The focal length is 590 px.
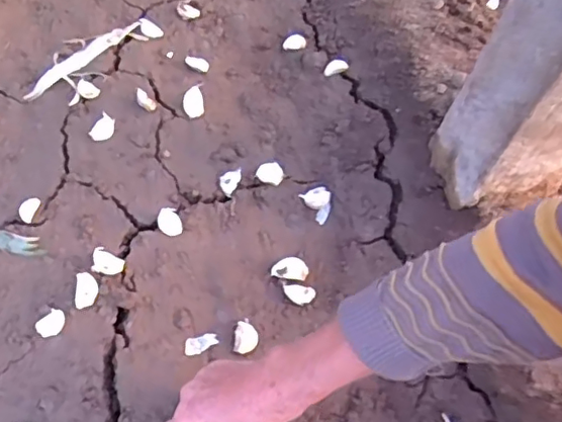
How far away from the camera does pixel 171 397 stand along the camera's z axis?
579mm

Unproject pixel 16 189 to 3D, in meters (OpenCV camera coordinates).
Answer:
(-0.318, -0.025, 0.672)

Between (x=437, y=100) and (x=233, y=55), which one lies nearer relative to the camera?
(x=437, y=100)

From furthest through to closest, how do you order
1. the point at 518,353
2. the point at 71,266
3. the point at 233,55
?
the point at 233,55 → the point at 71,266 → the point at 518,353

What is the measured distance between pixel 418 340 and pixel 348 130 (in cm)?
40.1

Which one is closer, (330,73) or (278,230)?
(278,230)

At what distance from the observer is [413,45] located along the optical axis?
0.806 meters

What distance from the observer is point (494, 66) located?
589 mm

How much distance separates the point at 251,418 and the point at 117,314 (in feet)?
0.677

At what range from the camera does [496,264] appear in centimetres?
40.5

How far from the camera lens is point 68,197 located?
66.5 cm

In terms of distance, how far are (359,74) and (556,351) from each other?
500mm

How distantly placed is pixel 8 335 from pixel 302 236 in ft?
1.140

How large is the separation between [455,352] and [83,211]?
42.4 cm

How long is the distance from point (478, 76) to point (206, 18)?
430mm

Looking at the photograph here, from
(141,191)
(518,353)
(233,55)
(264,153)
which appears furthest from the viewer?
(233,55)

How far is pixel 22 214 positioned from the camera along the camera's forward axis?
0.643 meters

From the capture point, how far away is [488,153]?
0.612 meters

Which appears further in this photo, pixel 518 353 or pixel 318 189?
pixel 318 189

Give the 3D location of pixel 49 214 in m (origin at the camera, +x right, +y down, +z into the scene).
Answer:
(-0.268, 0.004, 0.653)

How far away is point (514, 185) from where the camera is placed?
65.7 cm

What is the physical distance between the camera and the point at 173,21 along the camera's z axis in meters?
0.852

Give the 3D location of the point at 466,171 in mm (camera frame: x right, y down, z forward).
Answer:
(192, -43, 653)
